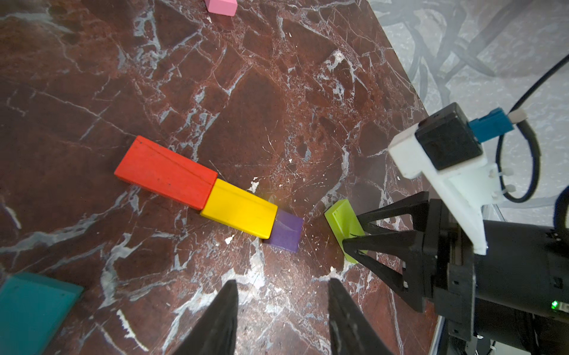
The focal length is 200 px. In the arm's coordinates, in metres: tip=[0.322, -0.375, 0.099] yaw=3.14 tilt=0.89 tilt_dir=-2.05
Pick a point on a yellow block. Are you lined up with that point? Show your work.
Yellow block: pixel (240, 210)
Where the gripper would land, going straight down: (232, 269)
Error right in the image: about 0.000 m
Error up in the image: about 0.044 m
Image right, in the arm's axes = (cos(yaw), sin(yaw)) = (cos(3.14), sin(3.14)) = (-1.000, 0.002)
Image up, in the arm's axes = (-sin(yaw), cos(yaw)) = (-0.002, -1.000)
Move = error right * image right + error up * image up = 0.000 * (-1.000, 0.002) + 0.044 * (-0.002, -1.000) = (0.000, -0.044) m
Goal = tip + move = (0.322, -0.375) + (0.000, -0.044) = (0.322, -0.419) m
Distance to move = sqrt(0.000^2 + (-0.044)^2) = 0.044 m
Lined up (within 0.02 m)? 0.044 >= 0.02, so no
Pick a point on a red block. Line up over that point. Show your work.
Red block: pixel (166, 172)
Where the gripper would land, going straight down: (232, 269)
Error right in the image: about -0.057 m
Error up in the image: about 0.067 m
Image right, in the arm's axes = (cos(yaw), sin(yaw)) = (cos(3.14), sin(3.14)) = (-1.000, 0.002)
Image up, in the arm's axes = (-sin(yaw), cos(yaw)) = (-0.002, -1.000)
Move = error right * image right + error up * image up = -0.057 * (-1.000, 0.002) + 0.067 * (-0.002, -1.000) = (0.057, -0.067) m
Goal = tip + move = (0.322, -0.375) + (0.057, -0.067) = (0.379, -0.442) m
Distance to move = sqrt(0.057^2 + (-0.067)^2) = 0.088 m
Lined up already (within 0.02 m)? 0.088 >= 0.02, so no
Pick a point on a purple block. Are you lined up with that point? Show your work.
Purple block: pixel (284, 230)
Where the gripper would land, going straight down: (232, 269)
Error right in the image: about 0.042 m
Error up in the image: about 0.030 m
Image right, in the arm's axes = (cos(yaw), sin(yaw)) = (cos(3.14), sin(3.14)) = (-1.000, 0.002)
Image up, in the arm's axes = (-sin(yaw), cos(yaw)) = (-0.002, -1.000)
Move = error right * image right + error up * image up = 0.042 * (-1.000, 0.002) + 0.030 * (-0.002, -1.000) = (-0.042, -0.030) m
Goal = tip + move = (0.322, -0.375) + (-0.042, -0.030) = (0.280, -0.405) m
Distance to move = sqrt((-0.042)^2 + (-0.030)^2) = 0.052 m
Lined up (within 0.02 m)? 0.052 >= 0.02, so no
